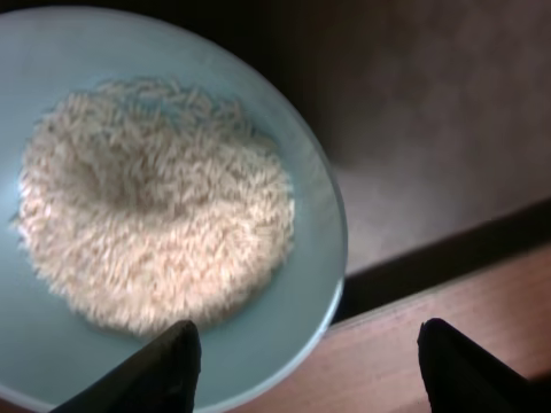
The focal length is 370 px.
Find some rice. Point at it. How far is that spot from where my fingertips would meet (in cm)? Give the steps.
Where the fingertips would meet: pixel (306, 338), depth ≈ 9.5 cm
Rice: pixel (155, 218), depth ≈ 12.9 cm
Forward = object depth - fingertip depth = 12.9 - 9.5 = 3.4 cm
Right of the fingertips ≈ -5.3 cm
Down from the fingertips ≈ -3.0 cm
Total distance = √(forward² + right² + down²) = √(3.4² + (-5.3)² + (-3.0)²) = 7.0 cm
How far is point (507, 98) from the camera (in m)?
0.141
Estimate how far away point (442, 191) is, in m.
0.153
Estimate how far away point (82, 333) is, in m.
0.133
